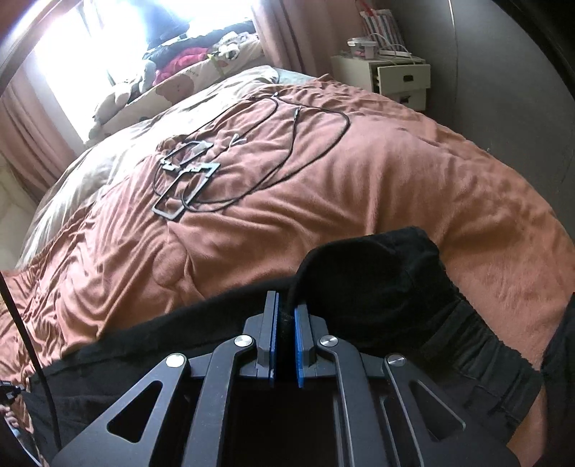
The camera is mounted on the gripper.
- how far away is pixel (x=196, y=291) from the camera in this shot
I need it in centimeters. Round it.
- 22 centimeters
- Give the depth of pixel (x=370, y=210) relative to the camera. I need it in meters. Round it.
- 0.20 meters
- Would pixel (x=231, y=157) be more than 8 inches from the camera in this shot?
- yes
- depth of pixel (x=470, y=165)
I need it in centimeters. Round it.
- 21 centimeters
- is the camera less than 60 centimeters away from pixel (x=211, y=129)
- yes
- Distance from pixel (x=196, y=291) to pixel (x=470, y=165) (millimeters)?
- 365 millimeters
